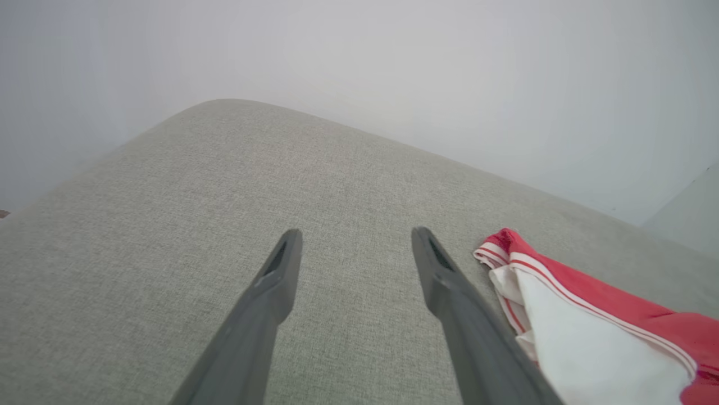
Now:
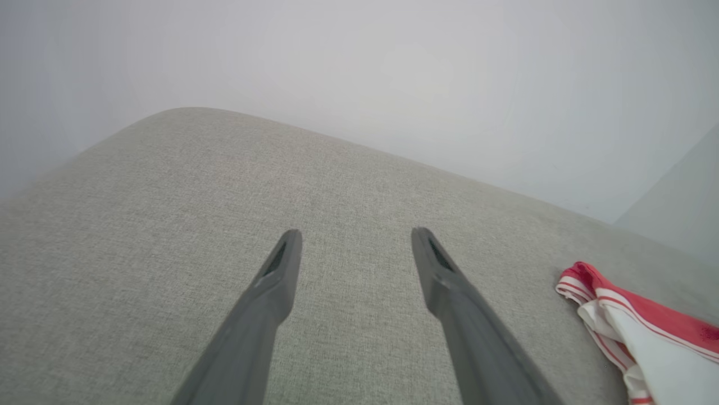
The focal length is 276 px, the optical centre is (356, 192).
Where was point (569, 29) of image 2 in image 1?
[602, 28]
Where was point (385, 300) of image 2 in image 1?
[413, 278]
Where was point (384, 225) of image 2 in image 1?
[412, 212]
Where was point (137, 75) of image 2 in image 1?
[179, 67]
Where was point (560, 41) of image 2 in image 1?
[592, 39]
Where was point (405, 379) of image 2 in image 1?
[432, 347]
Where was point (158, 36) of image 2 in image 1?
[200, 31]
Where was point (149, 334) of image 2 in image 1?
[211, 293]
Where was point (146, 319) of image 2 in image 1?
[208, 281]
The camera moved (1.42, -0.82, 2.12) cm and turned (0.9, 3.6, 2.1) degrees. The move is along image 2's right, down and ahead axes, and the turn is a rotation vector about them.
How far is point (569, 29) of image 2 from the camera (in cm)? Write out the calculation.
Same point in image 1: (602, 28)
Lens distortion: too large to triangulate
Depth ≈ 46.3 cm
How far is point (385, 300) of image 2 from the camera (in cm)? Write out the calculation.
Same point in image 1: (413, 278)
Lens distortion: small
With the camera's turn undone = (413, 278) rotated by (-0.9, -3.6, -2.1) degrees = (399, 280)
Disparity in y = 280 - 300 = -20 px
Pixels from centre = 280 - 192 = 88 px
Depth = (focal length × move down - pixels from centre × move ahead) / disparity = (276 × (-0.82) - 88 × 2.12) / (-20) = (-226.32 - 186.56) / (-20) = -412.88 / (-20) = 20.6 cm
